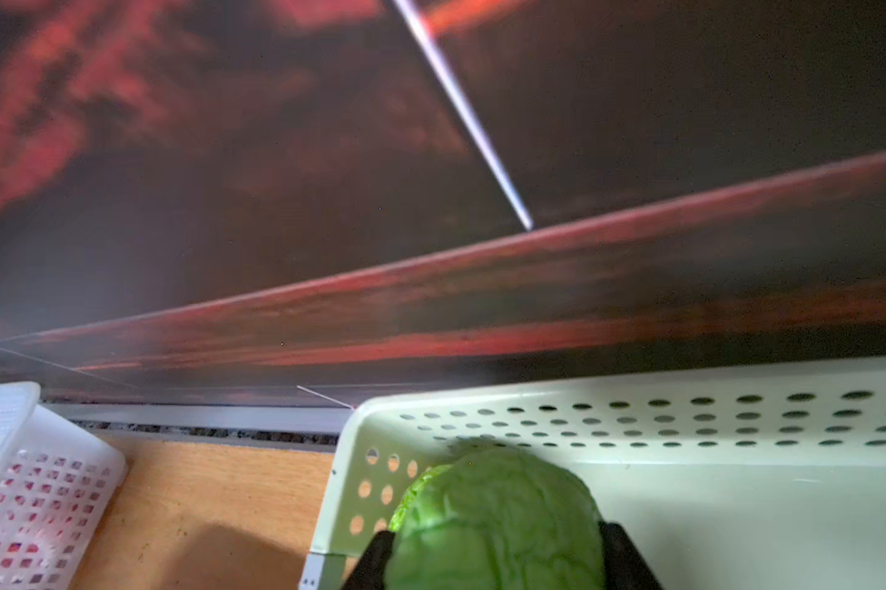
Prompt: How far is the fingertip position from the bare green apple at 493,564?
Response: 0.9 in.

